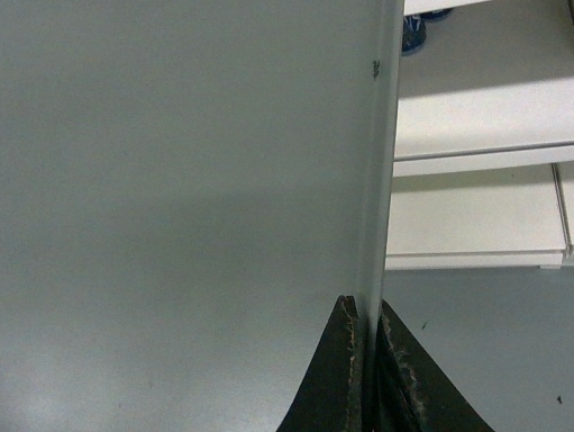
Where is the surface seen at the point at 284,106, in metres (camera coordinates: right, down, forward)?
(-0.001, -0.034, 0.139)

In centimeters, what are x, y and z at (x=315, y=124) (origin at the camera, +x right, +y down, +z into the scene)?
(0.8, -2.7, 13.2)

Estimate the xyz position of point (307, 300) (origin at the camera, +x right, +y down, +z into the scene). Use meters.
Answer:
(0.005, 0.021, 0.111)

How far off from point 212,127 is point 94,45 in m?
0.08

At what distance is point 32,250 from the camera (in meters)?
0.15

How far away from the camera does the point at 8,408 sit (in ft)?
0.45

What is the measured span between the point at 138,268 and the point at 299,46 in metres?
0.09

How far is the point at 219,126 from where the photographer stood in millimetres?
146

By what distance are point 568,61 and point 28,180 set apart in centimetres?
70.7

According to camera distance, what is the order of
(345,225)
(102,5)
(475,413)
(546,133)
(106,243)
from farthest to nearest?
(546,133) → (102,5) → (106,243) → (345,225) → (475,413)

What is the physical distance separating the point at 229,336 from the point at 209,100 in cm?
7.9

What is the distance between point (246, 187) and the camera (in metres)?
0.13

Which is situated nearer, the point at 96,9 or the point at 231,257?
the point at 231,257

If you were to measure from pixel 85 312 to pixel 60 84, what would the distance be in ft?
0.33

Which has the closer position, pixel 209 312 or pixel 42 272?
pixel 209 312

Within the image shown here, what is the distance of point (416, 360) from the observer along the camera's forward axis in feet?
0.25

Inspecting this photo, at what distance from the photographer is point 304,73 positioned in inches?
5.55

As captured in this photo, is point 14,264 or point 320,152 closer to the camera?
point 320,152

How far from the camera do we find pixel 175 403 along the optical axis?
116mm

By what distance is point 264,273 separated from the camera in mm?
120

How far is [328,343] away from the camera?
8.1 centimetres

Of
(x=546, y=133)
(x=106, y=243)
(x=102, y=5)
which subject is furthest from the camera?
(x=546, y=133)
